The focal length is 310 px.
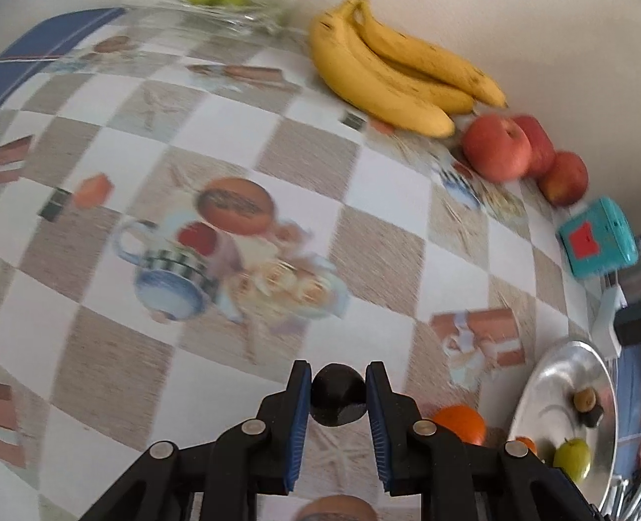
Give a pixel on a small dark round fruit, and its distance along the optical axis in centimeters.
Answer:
(337,399), 10.9 centimeters

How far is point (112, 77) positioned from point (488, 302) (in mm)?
388

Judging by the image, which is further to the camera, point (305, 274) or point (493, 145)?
point (493, 145)

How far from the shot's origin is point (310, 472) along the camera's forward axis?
0.135 metres

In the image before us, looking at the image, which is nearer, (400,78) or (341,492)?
(341,492)

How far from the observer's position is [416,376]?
0.570 feet

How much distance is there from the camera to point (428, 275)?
0.205m

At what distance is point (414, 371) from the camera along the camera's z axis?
17.5 cm

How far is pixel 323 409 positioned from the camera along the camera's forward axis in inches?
4.32

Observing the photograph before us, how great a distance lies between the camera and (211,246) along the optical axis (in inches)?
6.73

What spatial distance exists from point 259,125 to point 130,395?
0.658ft

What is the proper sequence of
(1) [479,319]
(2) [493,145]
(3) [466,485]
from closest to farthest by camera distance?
1. (3) [466,485]
2. (1) [479,319]
3. (2) [493,145]

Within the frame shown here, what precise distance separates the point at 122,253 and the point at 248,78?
0.621 feet

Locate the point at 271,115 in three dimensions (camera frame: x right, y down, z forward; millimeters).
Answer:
(-40, -116, 222)

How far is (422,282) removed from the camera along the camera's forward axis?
0.660 feet

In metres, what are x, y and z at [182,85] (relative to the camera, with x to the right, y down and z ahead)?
(-0.119, -0.153, 0.212)

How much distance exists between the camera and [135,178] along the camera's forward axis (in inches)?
6.80

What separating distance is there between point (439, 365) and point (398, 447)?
131 millimetres
